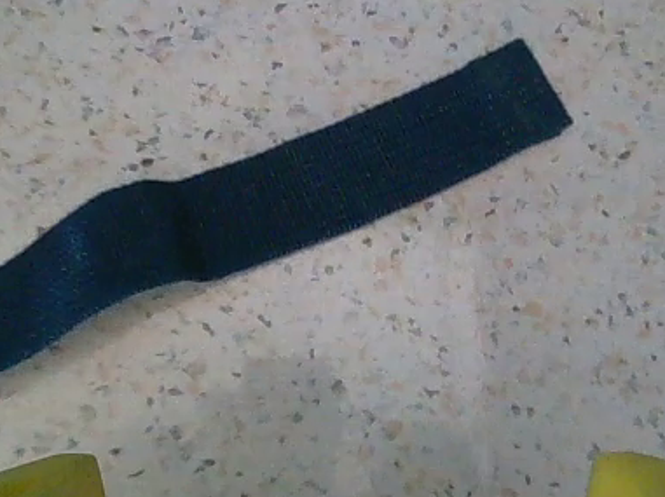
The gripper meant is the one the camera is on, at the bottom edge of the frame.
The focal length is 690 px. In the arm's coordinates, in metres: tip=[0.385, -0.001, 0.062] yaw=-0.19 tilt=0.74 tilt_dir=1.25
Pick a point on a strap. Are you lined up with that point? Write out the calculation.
Strap: pixel (299, 185)
Going straight down, the gripper lands at: (317, 469)
Offset right in the picture ≈ -0.004 m
Offset up in the picture ≈ 0.061 m
Picture right, in the arm's axes = (cos(yaw), sin(yaw)) = (cos(-0.19), sin(-0.19)) = (0.982, -0.189)
Picture up, in the arm's axes = (-sin(yaw), cos(yaw)) = (0.189, 0.982)
Move = offset right × picture right + offset up × picture up = -0.004 × (0.982, -0.189) + 0.061 × (0.189, 0.982) = (0.008, 0.061) m
Goal = tip + move = (0.385, -0.001) + (0.008, 0.061) = (0.393, 0.060) m
Distance to move = √(0.008² + 0.061²) = 0.062 m
Lined up (within 0.02 m)? 0.062 ≥ 0.02, so no
